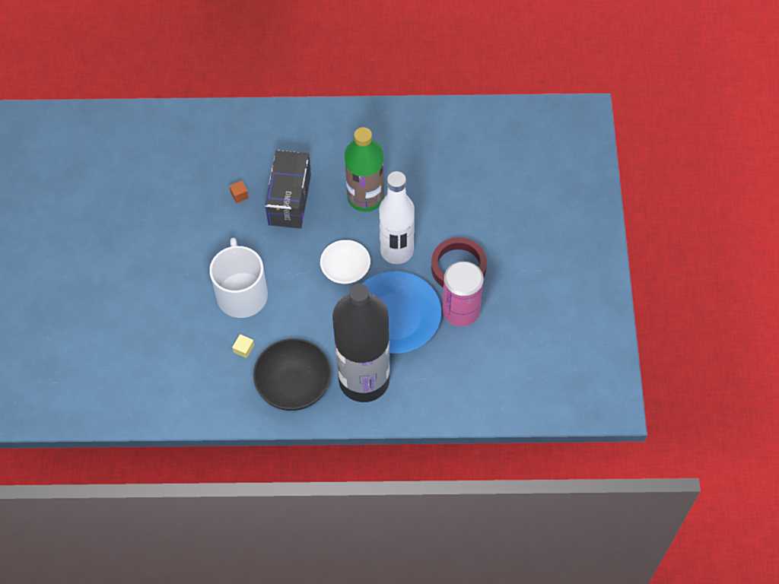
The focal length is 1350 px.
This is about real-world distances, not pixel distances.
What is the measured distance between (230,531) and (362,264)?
1.904 ft

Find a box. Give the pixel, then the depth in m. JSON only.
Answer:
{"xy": [288, 189], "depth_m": 2.406}

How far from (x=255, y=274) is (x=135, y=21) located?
1480 mm

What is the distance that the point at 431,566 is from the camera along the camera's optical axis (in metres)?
2.209

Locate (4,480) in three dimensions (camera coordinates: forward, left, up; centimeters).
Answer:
(299.7, 85.7, -42.1)

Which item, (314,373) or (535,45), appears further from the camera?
(535,45)

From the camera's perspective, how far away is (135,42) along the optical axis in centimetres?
358.4

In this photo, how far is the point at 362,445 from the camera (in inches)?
119.28

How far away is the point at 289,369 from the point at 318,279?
18.4 cm

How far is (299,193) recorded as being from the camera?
7.879 ft

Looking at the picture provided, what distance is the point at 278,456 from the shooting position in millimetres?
3019

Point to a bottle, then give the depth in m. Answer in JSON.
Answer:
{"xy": [362, 344], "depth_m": 2.090}

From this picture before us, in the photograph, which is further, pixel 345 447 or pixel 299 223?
pixel 345 447

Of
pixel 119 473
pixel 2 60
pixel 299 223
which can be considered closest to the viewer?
pixel 299 223

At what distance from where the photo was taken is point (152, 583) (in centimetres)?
228.4

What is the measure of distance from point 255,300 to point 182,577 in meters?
0.484

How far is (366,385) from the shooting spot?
2.225 meters

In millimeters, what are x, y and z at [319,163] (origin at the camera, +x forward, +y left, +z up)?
(2517, 132, 240)

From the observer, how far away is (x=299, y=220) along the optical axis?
2425 mm
